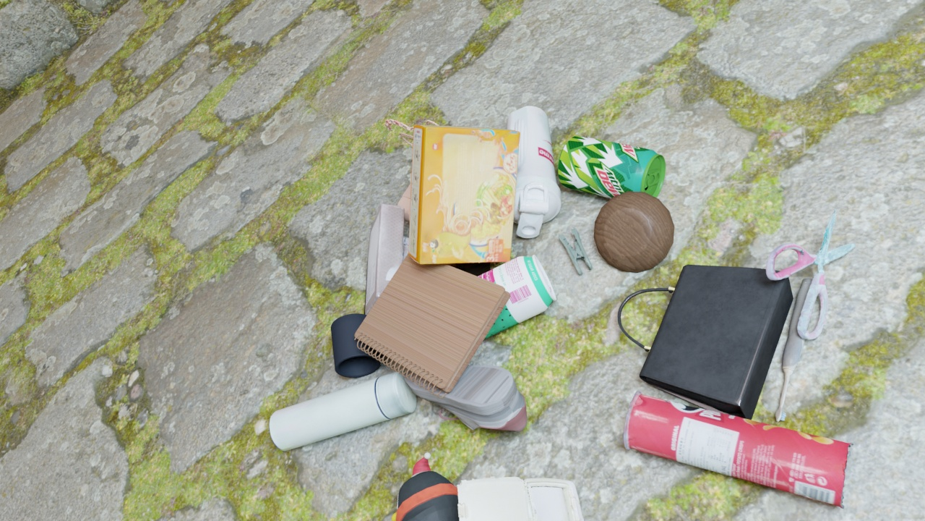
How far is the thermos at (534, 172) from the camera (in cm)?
107.3
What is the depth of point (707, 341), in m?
0.82
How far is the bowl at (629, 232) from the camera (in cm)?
94.0
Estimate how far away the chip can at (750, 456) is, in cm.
75.9
